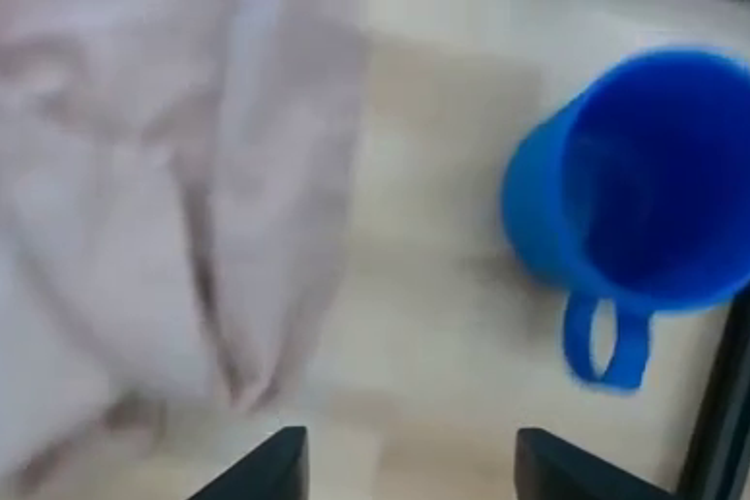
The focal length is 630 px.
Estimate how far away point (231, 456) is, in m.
0.311
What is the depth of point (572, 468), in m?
0.090
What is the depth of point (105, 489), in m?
0.311
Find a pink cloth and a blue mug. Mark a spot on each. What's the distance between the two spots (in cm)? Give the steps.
Pink cloth: pixel (51, 167), depth: about 25.9 cm
Blue mug: pixel (657, 175), depth: about 28.8 cm
Offset in the image plane: about 26.5 cm
Depth offset = 28.8 - 25.9 = 2.9 cm
Total distance = sqrt(offset in the image plane^2 + depth offset^2) = sqrt(26.5^2 + 2.9^2) = 26.7 cm
